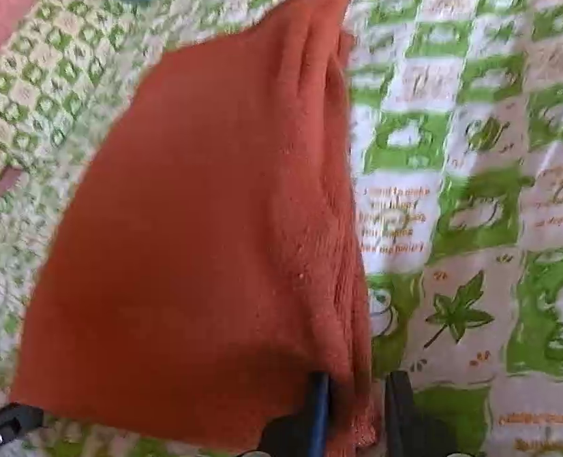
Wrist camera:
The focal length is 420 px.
> Not the pixel distance, the real one: how far is point (116, 67) from point (172, 183)?
About 544 millimeters.
> Hey, which is nearer the camera, point (172, 183) or point (116, 67)?
Point (172, 183).
> please estimate depth for point (230, 229)
About 160 millimeters.
> What's the distance from my viewpoint to point (525, 257)?
About 122 millimeters.
> Can you tell how far point (244, 287) is from the camera?
About 145 millimeters.
> What's the camera's distance to point (295, 76)?
About 194 millimeters.
> Depth of point (120, 287) from the viewer?
About 182 millimeters.
